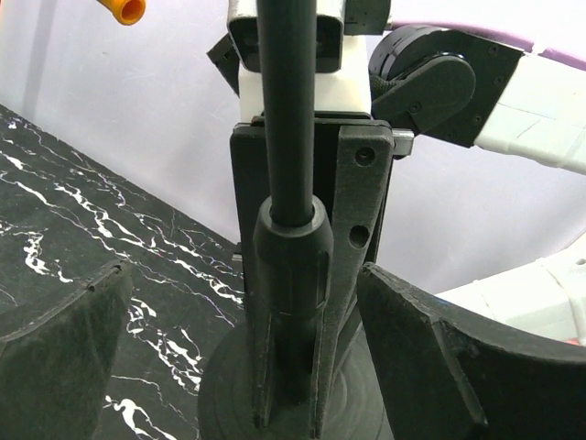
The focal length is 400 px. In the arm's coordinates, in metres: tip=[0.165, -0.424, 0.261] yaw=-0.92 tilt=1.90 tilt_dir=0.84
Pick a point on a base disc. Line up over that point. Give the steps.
Base disc: at (357, 422)
Going straight down, the gripper lands: below the picture
Offset right in the picture ≈ 0.091 m
Offset up in the picture ≈ 0.001 m
Picture right, in the arm's axes = (cos(yaw), sin(yaw)) = (cos(-0.92), sin(-0.92)) = (0.606, -0.796)
Picture up, in the arm's axes = (-sin(yaw), cos(yaw)) = (0.796, 0.606)
Move = offset right × picture right + offset up × picture up = 0.091 × (0.606, -0.796) + 0.001 × (0.796, 0.606) = (0.056, -0.072) m
Target = tip + move = (0.165, -0.424) + (0.056, -0.072) = (0.221, -0.496) m
Length of the move = √(0.056² + (-0.072)²) = 0.091 m
Lined up already (within 0.02 m)? 0.091 ≥ 0.02, so no
